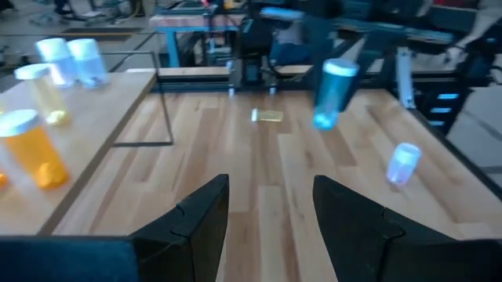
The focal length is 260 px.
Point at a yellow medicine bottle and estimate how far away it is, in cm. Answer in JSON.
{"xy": [34, 74], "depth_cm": 25.9}
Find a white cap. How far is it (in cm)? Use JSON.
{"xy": [339, 66], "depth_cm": 21.7}
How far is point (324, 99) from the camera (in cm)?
23.6
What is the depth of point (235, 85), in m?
0.671
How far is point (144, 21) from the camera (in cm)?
456.3
